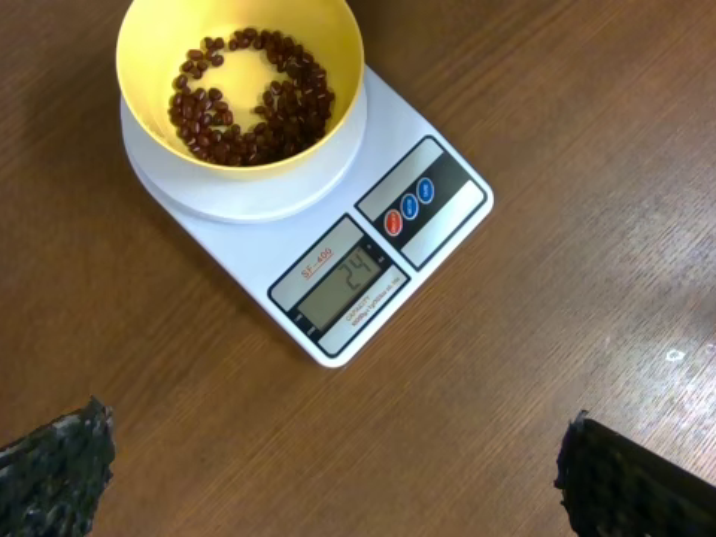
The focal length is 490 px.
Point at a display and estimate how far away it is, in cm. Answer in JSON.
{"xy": [354, 273], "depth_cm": 28.8}
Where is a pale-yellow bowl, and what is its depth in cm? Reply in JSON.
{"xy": [169, 24], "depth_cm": 25.3}
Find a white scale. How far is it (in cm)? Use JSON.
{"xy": [331, 236], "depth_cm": 28.7}
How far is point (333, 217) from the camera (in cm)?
28.8
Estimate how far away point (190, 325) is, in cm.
29.4
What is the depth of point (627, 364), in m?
0.309
